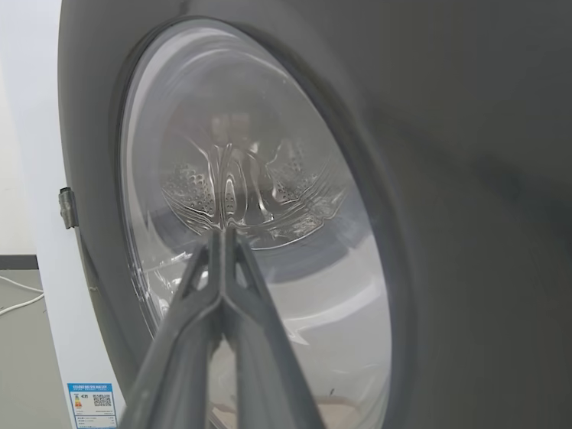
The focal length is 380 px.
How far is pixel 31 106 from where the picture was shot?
1.235 ft

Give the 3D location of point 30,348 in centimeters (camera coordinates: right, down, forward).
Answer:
(-58.4, 30.8, 77.8)

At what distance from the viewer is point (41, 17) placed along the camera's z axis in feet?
1.137

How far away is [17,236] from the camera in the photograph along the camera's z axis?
100.3cm

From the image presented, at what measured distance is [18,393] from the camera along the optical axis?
0.669 m

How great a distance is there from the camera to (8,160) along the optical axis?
90.3 cm

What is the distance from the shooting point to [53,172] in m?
0.406

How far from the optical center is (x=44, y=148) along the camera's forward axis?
395 mm

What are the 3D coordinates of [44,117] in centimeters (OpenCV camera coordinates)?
(-26.7, -10.9, 38.3)

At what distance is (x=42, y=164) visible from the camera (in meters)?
0.401

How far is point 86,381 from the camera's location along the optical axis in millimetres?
537

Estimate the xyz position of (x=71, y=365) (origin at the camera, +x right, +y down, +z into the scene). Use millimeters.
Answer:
(-321, 228, 521)
